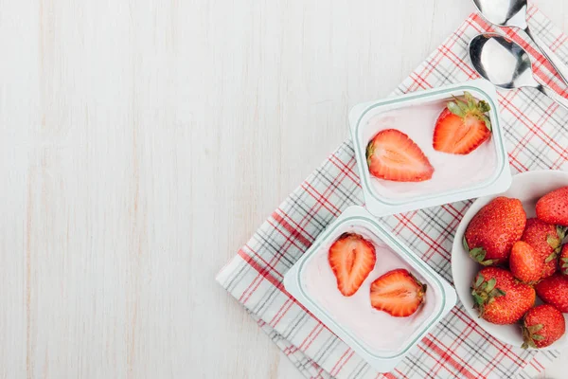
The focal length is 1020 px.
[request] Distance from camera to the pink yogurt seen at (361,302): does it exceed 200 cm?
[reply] No
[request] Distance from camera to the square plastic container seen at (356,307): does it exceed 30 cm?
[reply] Yes
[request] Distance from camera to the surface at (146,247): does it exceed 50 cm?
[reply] Yes
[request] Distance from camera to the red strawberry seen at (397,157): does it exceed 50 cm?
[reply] Yes
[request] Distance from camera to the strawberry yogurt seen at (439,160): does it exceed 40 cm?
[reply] Yes
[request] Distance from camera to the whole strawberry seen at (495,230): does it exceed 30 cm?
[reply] Yes
